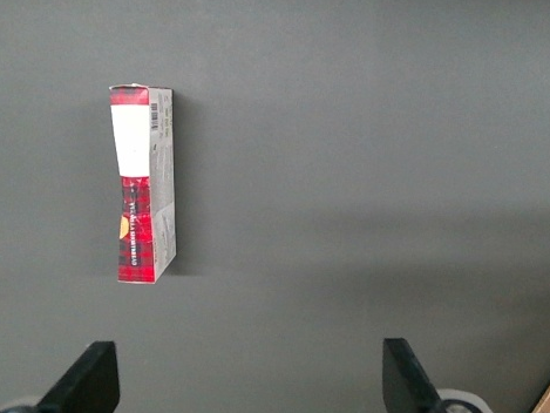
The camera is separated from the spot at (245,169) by 21.5 in.
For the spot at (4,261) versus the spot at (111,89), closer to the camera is the spot at (111,89).
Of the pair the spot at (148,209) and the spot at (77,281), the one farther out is the spot at (77,281).
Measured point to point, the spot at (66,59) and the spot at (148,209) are 8.3 in apart.
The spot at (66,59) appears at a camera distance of 20.2 in.
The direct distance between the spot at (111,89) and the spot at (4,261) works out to 10.7 in.
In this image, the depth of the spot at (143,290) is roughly 23.1 in.
